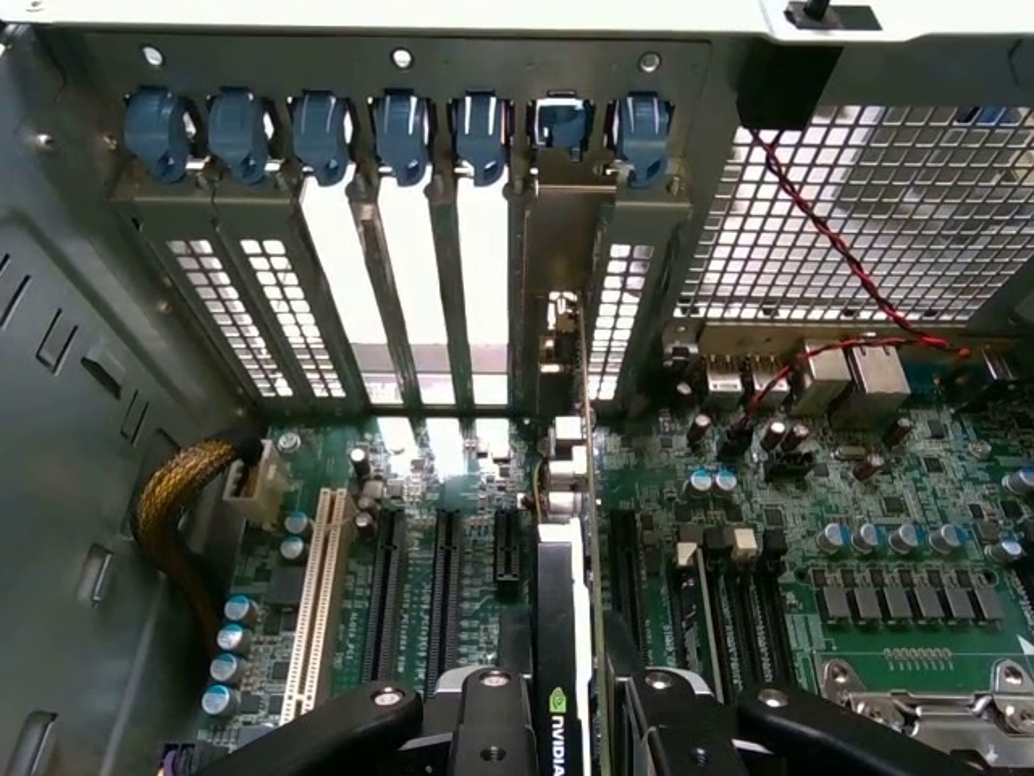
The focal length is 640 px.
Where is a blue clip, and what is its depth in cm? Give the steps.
Position in the image: (404, 130)
Opposite edges: (375, 138), (428, 138)
Span in the image = 428 − 375 = 53 px
Actual span ≈ 1.3 cm
Distance = focal length × actual span ÷ span in the image = 640 × 1.3 ÷ 53 = 15.7 cm
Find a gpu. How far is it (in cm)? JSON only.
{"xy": [559, 623], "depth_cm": 14.0}
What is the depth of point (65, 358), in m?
0.150
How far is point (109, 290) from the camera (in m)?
0.165
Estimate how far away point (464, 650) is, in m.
0.208
